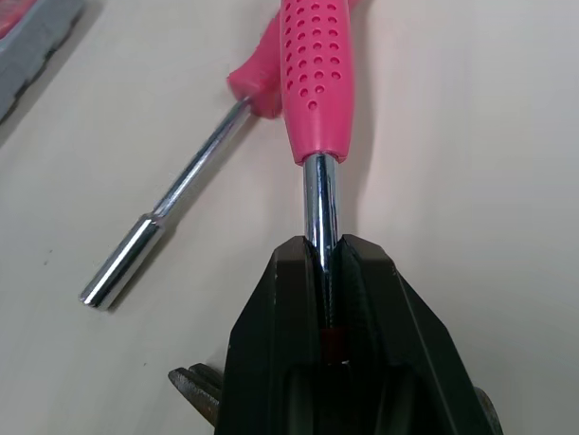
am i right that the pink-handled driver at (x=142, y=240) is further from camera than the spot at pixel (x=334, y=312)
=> Yes.
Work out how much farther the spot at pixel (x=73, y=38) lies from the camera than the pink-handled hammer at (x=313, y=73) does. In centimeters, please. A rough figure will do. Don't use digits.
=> Nine centimetres.
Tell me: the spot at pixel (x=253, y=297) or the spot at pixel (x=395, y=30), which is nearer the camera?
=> The spot at pixel (x=253, y=297).
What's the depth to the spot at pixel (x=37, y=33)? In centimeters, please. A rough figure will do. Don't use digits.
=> Seventeen centimetres.
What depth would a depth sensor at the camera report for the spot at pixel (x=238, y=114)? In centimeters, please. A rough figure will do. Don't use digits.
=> Thirteen centimetres.
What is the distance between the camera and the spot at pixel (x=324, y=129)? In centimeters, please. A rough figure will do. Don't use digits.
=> Ten centimetres.
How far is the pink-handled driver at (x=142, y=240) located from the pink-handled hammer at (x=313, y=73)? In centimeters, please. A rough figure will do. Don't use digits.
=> Seven centimetres.
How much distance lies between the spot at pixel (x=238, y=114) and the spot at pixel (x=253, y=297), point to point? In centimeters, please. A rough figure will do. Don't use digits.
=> Eight centimetres.
